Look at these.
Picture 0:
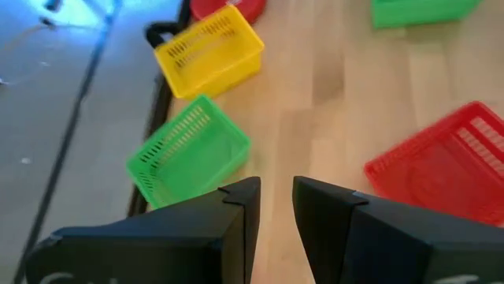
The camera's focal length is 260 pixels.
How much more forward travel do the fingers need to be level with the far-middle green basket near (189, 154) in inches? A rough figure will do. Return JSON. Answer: {"result_in": 11}
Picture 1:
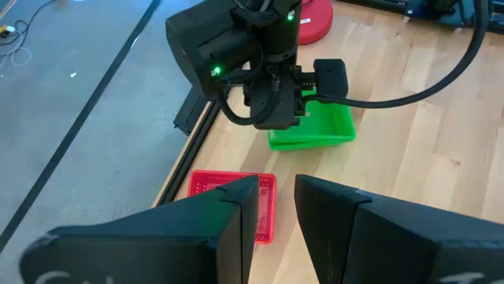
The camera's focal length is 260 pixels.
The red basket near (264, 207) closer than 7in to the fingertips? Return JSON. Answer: {"result": false}
